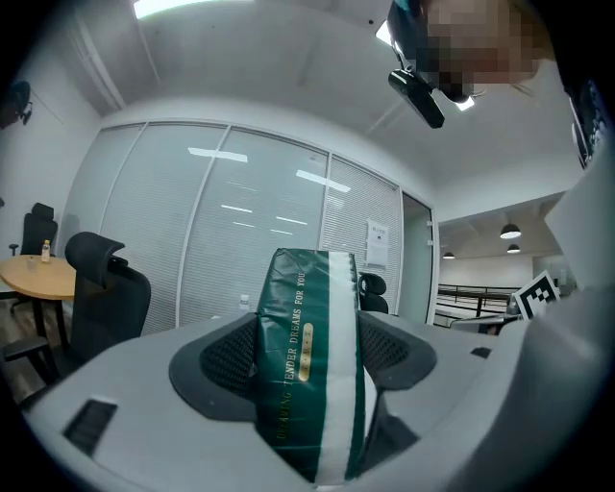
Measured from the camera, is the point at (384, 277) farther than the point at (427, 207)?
No
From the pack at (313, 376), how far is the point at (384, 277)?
~165 cm
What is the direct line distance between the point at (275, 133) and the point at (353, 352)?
~169 cm
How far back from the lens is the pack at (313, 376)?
~6 cm
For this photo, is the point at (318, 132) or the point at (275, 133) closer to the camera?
The point at (275, 133)
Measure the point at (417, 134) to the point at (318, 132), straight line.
~177 cm
